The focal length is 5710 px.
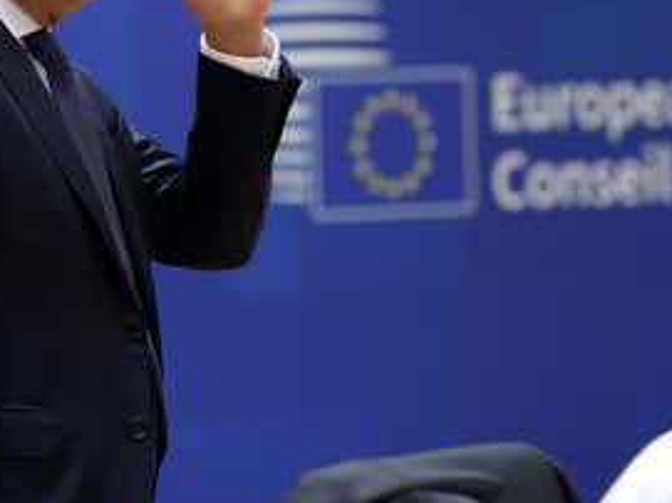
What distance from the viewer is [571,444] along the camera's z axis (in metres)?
11.9

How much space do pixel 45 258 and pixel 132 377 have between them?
0.61 feet

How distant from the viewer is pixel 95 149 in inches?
250

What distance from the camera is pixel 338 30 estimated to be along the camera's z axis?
447 inches

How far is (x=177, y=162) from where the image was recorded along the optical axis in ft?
22.1

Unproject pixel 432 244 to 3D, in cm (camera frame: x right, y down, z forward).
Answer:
(20, -2, 1159)

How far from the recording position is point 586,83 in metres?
11.8

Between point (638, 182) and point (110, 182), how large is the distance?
551 centimetres

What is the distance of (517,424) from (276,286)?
31.7 inches

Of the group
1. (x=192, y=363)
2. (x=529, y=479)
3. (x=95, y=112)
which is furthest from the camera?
(x=192, y=363)

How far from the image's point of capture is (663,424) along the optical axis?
12066 millimetres

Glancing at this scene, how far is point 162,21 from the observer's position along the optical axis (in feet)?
36.3

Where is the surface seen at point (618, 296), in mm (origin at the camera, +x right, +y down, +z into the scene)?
(592, 93, 11942)

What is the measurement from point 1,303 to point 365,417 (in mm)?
5609

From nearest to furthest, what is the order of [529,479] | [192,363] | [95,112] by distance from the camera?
[529,479] < [95,112] < [192,363]

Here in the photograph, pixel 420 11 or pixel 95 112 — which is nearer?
pixel 95 112

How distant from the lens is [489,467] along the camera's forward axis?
5.27m

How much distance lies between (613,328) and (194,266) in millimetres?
5262

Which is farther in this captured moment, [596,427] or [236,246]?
[596,427]

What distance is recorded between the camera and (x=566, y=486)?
5393 mm

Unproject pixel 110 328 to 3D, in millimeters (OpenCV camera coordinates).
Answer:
(-239, 82, 6056)

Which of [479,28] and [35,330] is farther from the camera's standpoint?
[479,28]

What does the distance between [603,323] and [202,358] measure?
1.14 meters
